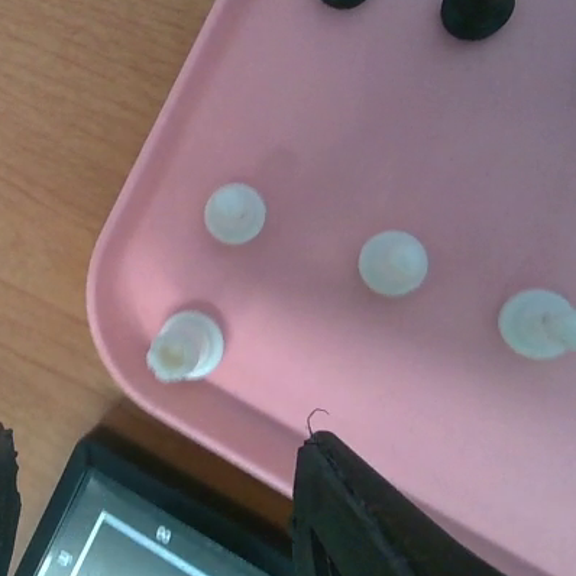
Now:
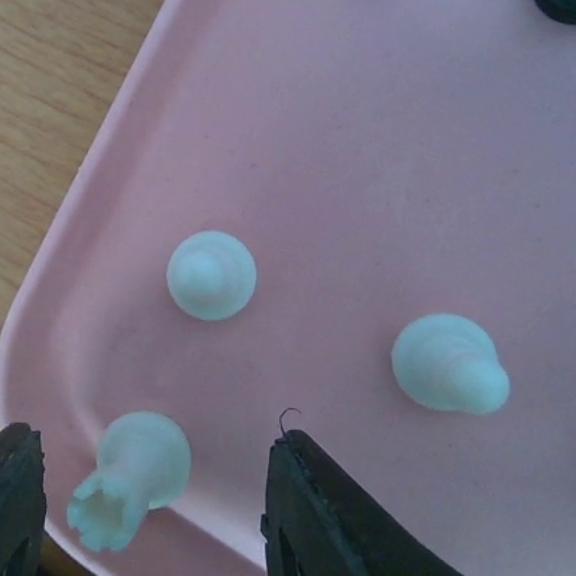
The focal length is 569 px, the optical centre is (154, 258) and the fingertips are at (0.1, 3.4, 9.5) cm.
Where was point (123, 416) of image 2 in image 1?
[175, 314]
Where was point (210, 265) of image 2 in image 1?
[234, 204]
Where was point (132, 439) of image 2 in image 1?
[181, 329]
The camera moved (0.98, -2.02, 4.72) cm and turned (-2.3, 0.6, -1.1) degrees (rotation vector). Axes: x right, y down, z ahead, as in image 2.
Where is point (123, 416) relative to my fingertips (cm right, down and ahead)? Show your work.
In image 1: (175, 314)
Lens distortion: small
Without the rotation = (175, 314) rotated by (2.3, -0.6, 1.1) degrees = (168, 291)
Shift in y = 291 - 416 = -125 px
Pixels from centre = 291 - 258 = 33 px
Depth = (focal length * move down - pixels from centre * move ahead) / shift = (569 * (-2.02) - 33 * 4.72) / (-125) = (-1149.38 - 155.76) / (-125) = -1305.14 / (-125) = 10.4 cm
Right of the camera = (x - centre x) * depth / focal length = (123 - 154) * 10.4 / 569 = -0.6 cm
Down from the camera = (y - centre y) * depth / focal length = (416 - 258) * 10.4 / 569 = 2.9 cm
From the fingertips = (right, down, depth) - fingertips = (-0.6, 2.9, 10.4) - (0.1, 3.4, 9.5) = (-0.7, -0.5, 0.9) cm
Would closing now pinch that exact spot? maybe
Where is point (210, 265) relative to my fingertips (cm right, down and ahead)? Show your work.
In image 1: (234, 204)
Lens distortion: small
Without the rotation = (234, 204) rotated by (2.3, -0.6, 1.1) degrees = (230, 182)
Shift in y = 182 - 265 = -83 px
Pixels from centre = 182 - 258 = -76 px
Depth = (focal length * move down - pixels from centre * move ahead) / shift = (569 * (-2.02) - (-76) * 4.72) / (-83) = (-1149.38 - (-358.72)) / (-83) = -790.66 / (-83) = 9.5 cm
Right of the camera = (x - centre x) * depth / focal length = (210 - 154) * 9.5 / 569 = 0.9 cm
Down from the camera = (y - centre y) * depth / focal length = (265 - 258) * 9.5 / 569 = 0.1 cm
From the fingertips = (right, down, depth) - fingertips = (0.9, 0.1, 9.5) - (0.1, 3.4, 9.5) = (0.8, -3.3, 0.0) cm
Would closing now pinch that exact spot? no
